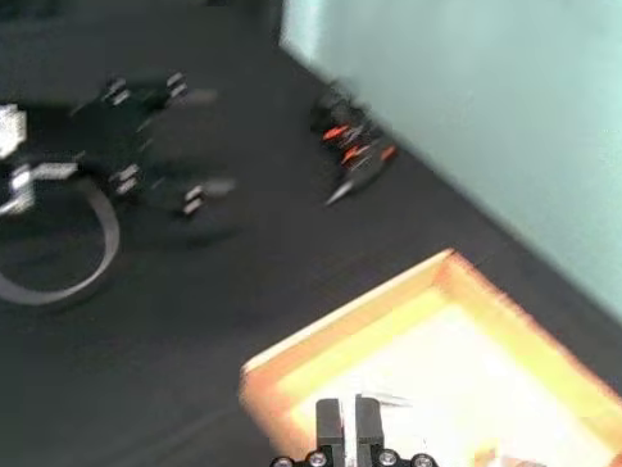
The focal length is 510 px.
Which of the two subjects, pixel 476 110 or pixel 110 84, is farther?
pixel 476 110

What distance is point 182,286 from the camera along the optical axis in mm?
393

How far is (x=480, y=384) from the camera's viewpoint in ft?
1.248

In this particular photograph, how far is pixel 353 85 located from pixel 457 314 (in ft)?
2.400

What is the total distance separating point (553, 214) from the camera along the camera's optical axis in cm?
77.3

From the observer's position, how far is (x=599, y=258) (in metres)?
0.735

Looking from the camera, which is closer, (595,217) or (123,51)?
(123,51)

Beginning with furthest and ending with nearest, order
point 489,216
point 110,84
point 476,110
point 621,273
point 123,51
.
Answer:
point 476,110, point 621,273, point 123,51, point 489,216, point 110,84

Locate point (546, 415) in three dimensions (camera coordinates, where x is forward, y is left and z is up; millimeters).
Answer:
(373, -175, -135)

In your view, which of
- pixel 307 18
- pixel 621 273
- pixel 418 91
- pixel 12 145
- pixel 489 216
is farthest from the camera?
pixel 307 18

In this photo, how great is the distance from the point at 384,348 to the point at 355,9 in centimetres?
78.4

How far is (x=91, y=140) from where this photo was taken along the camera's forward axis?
1.028 feet

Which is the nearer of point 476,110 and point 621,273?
point 621,273

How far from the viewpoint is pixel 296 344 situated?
1.093 ft

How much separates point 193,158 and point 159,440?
11.19 inches

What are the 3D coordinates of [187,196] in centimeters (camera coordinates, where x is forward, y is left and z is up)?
(32.9, 8.0, 2.4)

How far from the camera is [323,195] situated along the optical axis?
50.3 cm

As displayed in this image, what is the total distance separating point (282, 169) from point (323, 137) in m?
0.082

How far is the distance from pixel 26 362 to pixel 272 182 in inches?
10.45

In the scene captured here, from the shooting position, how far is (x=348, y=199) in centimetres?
50.5

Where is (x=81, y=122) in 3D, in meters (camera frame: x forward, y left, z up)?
(0.315, 0.144, 0.070)

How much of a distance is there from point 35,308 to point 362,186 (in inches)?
12.26

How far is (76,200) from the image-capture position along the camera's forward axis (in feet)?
1.415
